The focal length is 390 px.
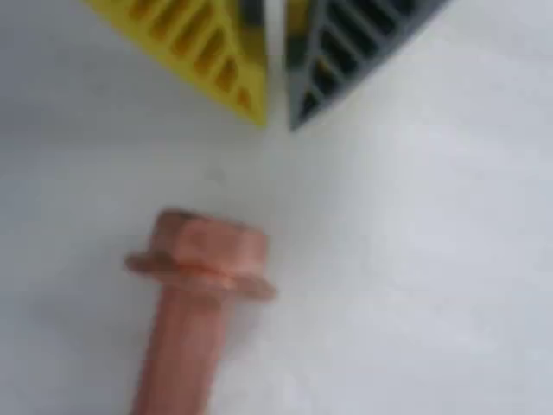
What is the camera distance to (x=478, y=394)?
0.145 m

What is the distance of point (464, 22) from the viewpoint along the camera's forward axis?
139 millimetres

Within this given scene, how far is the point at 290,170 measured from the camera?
0.461 ft

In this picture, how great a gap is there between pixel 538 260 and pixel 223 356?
0.392 feet

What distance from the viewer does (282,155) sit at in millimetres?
140

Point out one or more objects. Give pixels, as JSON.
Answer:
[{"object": "bolt", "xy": [194, 294]}]

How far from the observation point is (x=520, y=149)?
141 millimetres

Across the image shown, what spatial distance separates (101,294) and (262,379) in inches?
2.58

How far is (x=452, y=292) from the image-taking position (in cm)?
14.3

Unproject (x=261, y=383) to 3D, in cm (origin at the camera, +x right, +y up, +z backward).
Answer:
(-0.2, -6.6, -14.4)

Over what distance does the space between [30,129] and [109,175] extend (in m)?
0.031

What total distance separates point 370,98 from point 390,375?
3.95 inches

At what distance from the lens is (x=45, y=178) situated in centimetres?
13.9

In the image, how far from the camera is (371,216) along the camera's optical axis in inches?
5.57

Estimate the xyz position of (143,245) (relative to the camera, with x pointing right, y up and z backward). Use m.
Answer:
(-0.044, -0.015, -0.140)
